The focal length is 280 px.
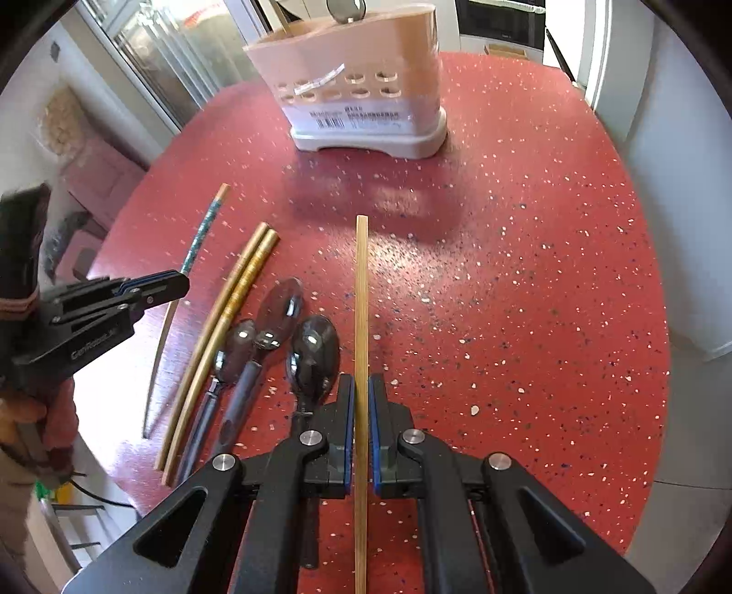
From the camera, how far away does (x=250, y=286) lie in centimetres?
20.4

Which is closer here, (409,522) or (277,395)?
(409,522)

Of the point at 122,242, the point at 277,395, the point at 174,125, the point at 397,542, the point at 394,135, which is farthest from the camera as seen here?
the point at 174,125

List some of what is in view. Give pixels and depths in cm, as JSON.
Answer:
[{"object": "utensil holder", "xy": [366, 92], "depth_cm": 16.4}, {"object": "plain bamboo chopstick", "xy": [361, 297], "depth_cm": 13.3}]

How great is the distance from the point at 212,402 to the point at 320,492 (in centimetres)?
14.5

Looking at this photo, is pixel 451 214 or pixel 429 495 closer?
pixel 429 495

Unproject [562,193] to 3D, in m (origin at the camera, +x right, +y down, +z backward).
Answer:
(0.165, -0.096, -0.170)

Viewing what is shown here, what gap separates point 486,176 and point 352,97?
0.123 metres

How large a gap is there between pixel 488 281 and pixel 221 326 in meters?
0.186

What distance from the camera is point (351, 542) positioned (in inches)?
4.88

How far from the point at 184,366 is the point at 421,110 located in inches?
10.84

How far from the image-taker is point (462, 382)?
145 millimetres

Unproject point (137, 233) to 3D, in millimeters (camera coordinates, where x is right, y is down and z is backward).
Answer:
(-317, -114, -301)

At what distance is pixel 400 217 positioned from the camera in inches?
7.64

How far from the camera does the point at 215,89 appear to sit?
22.52 inches

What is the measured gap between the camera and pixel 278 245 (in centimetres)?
21.2

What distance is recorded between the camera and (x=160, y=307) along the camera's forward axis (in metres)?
0.227

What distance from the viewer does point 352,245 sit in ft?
0.638
